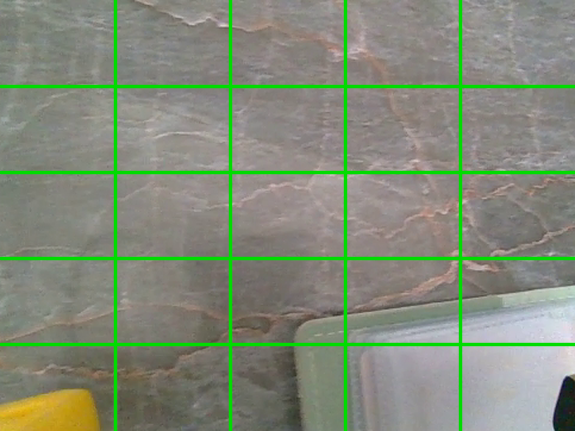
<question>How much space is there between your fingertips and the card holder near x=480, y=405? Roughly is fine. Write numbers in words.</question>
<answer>Fifty-six millimetres</answer>
